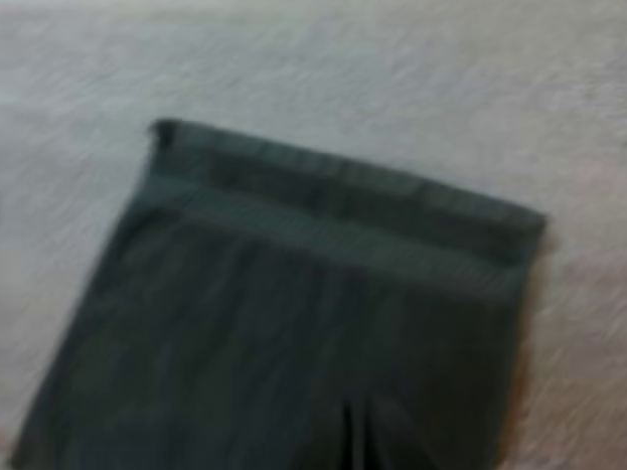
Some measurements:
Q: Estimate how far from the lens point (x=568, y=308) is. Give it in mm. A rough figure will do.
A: ~382 mm
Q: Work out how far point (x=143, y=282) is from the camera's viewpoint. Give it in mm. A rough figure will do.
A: ~444 mm
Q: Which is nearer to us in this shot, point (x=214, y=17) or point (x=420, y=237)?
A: point (x=420, y=237)
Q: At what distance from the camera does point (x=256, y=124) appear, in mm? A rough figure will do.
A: ~465 mm
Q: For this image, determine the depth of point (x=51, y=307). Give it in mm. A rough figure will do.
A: ~456 mm
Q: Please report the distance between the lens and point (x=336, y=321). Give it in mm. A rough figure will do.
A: ~407 mm
